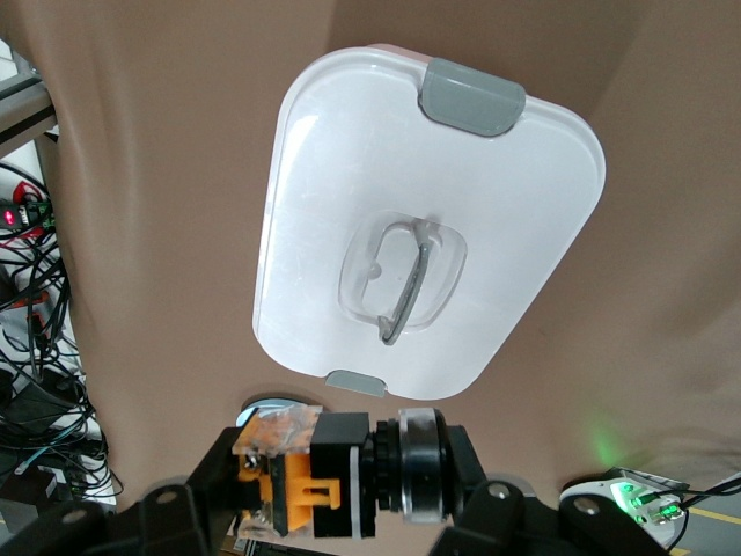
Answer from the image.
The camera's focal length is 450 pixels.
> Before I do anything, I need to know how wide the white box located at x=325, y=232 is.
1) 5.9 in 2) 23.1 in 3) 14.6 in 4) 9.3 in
4)
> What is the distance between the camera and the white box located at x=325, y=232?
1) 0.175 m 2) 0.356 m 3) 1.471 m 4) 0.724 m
2)
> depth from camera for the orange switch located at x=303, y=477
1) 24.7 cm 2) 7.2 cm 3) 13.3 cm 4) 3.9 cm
3)
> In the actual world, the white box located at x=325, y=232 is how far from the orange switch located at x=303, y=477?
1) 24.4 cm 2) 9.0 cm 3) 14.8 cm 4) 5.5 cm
1)
